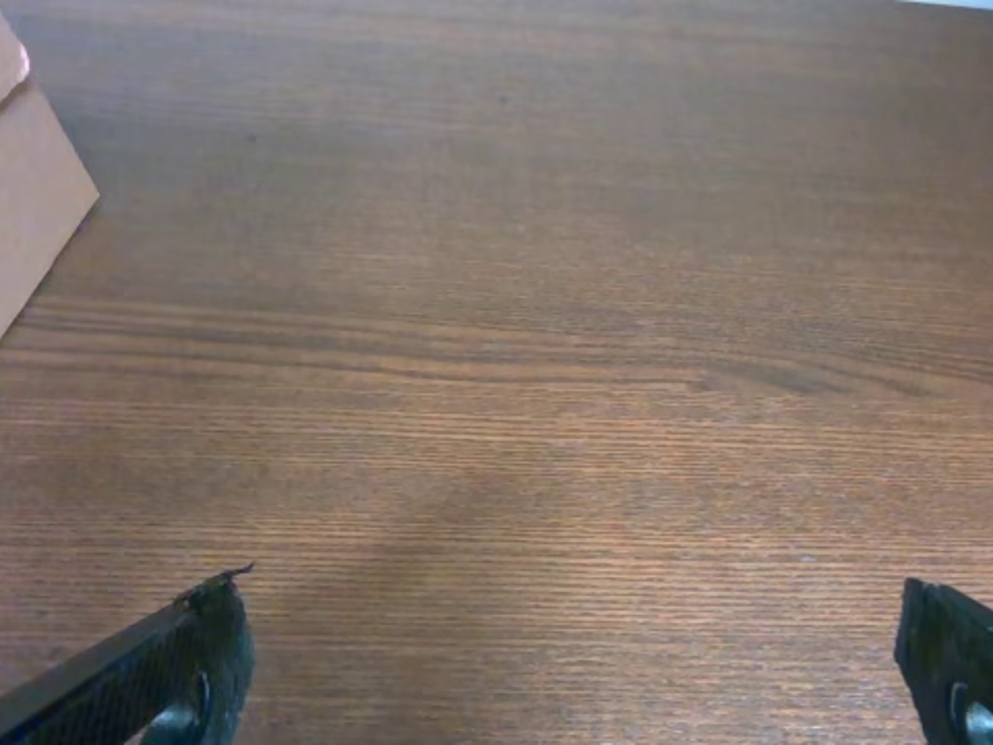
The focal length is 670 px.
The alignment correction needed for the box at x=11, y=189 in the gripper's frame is 21.8cm left and 2.9cm up.
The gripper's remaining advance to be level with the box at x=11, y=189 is 18.4cm.
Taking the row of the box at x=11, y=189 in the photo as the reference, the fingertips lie below it.
